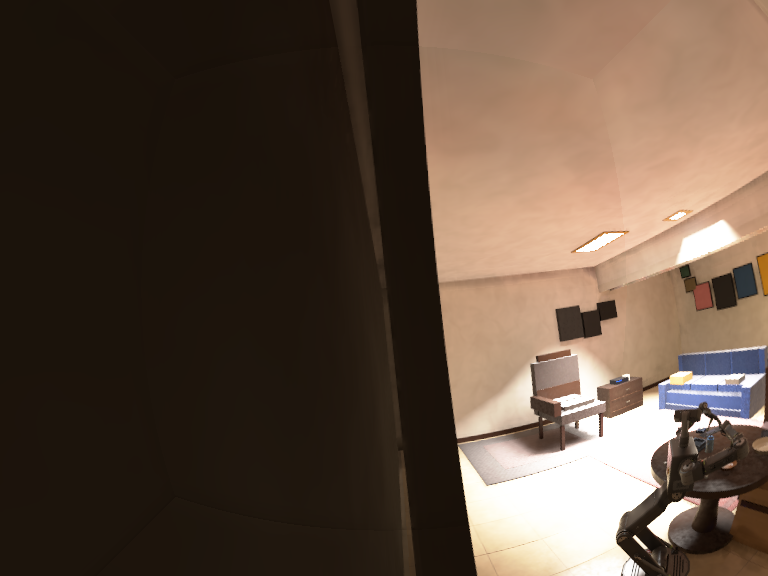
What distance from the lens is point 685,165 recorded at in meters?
1.799

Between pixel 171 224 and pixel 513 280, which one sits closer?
pixel 171 224

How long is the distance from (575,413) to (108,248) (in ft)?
17.237

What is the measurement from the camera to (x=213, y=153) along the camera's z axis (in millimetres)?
157

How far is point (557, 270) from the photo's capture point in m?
6.085

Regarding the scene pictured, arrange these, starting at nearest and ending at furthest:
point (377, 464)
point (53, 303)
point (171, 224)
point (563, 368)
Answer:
point (53, 303), point (171, 224), point (377, 464), point (563, 368)

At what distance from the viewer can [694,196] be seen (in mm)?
2396

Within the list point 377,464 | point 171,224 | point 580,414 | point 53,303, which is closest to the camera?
point 53,303

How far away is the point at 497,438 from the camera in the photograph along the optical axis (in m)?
5.205

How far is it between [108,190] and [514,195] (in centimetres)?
293.6

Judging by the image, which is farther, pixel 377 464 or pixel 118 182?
pixel 377 464

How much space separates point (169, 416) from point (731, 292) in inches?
344.92

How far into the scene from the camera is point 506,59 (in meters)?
1.112

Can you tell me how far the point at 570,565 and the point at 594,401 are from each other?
326.9 centimetres

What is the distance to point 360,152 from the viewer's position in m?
1.840

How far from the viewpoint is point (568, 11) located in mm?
768

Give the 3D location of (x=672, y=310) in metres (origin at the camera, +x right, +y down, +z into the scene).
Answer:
(7.821, 0.610, 5.766)

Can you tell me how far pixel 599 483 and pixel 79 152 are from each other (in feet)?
14.258

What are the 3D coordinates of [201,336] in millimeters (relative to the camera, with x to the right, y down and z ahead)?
(-94, 25, 138)

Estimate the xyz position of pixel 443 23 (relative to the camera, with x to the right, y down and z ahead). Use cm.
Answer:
(24.6, -109.5, 93.2)

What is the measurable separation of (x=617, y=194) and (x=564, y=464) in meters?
3.577

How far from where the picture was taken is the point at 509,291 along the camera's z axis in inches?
237.29

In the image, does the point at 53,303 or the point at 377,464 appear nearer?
the point at 53,303
